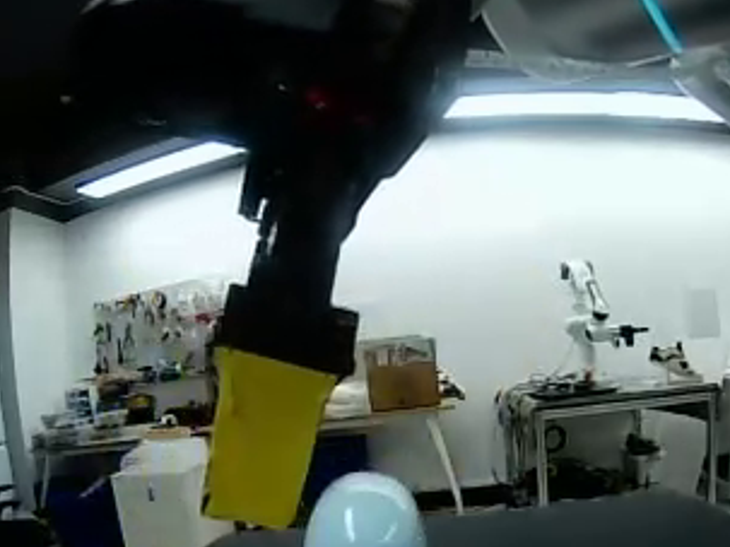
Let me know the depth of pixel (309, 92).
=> 11.3 cm
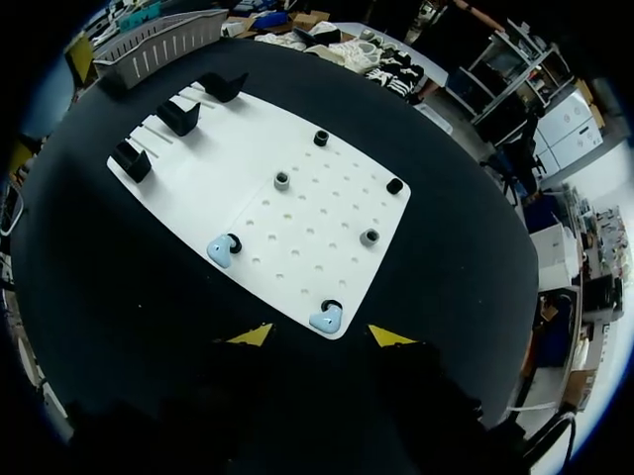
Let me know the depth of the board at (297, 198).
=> 15.9 cm
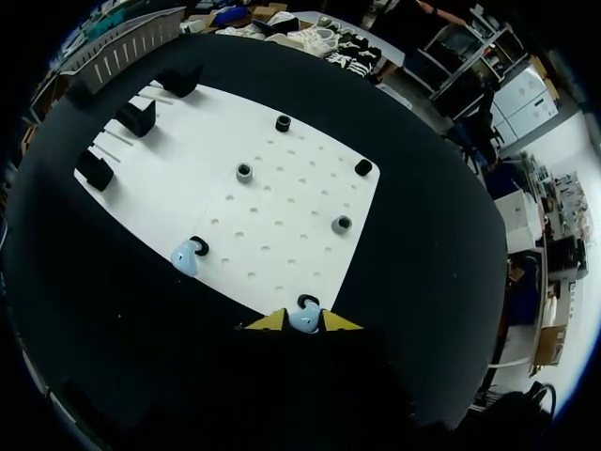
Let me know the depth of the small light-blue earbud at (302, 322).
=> 9.9 cm
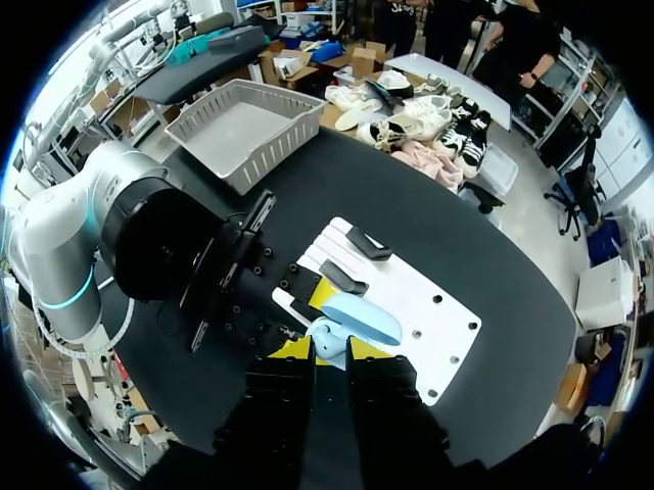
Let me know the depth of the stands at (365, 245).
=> 29.7 cm
